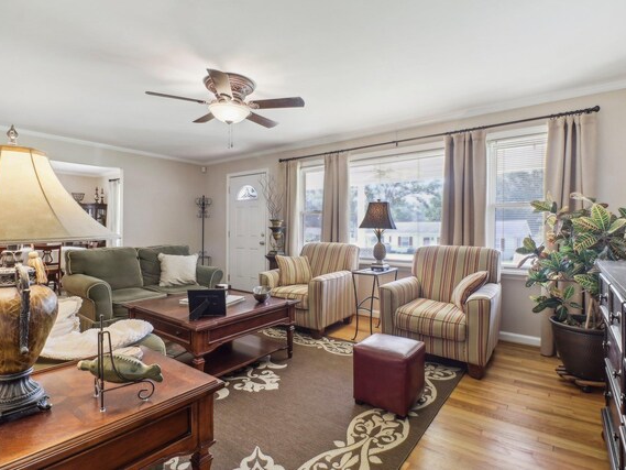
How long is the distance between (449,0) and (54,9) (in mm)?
2274

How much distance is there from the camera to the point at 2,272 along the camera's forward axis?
878 mm

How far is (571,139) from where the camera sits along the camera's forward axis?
3.07 metres

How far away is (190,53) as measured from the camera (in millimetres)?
2438

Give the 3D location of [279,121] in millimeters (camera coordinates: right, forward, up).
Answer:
(-398, 4059, 1363)

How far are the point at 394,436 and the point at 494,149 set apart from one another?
303 centimetres

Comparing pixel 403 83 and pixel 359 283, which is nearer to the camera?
pixel 403 83

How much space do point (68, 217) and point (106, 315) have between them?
2670 mm

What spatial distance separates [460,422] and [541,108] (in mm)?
2969

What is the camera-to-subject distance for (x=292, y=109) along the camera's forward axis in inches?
143

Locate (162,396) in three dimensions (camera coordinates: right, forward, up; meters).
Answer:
(-0.46, 1.03, -0.50)

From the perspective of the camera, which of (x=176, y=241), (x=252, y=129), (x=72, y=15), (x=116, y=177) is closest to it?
(x=72, y=15)

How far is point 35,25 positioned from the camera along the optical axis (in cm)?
212

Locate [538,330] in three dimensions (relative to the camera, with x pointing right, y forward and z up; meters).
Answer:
(2.20, 3.31, -0.93)

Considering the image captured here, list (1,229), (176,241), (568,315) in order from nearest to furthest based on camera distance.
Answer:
(1,229) < (568,315) < (176,241)

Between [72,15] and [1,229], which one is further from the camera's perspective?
[72,15]

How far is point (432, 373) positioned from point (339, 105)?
2.67 m

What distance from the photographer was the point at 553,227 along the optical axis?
9.39 ft

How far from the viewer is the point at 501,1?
191 centimetres

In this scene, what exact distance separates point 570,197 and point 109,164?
5.84 meters

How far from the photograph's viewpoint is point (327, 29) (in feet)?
7.15

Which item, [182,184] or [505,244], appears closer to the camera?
[505,244]

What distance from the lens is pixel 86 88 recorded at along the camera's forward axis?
305cm
